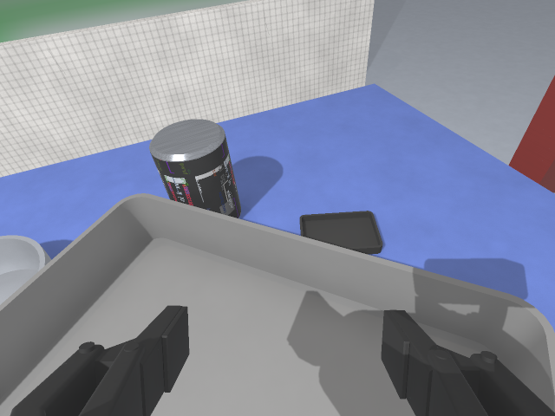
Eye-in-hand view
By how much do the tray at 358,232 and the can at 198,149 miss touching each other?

approx. 7.1cm

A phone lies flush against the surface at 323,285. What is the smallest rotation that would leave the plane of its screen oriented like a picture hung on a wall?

approx. 1°

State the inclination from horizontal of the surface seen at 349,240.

approx. 0°

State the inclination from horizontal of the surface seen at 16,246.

approx. 85°

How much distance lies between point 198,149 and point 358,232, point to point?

approx. 18.7cm

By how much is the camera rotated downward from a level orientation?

approx. 43°

